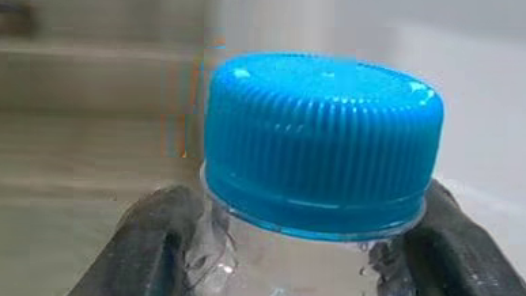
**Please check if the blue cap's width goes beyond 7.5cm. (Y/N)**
N.

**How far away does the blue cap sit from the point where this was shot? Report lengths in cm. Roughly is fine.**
About 6cm.

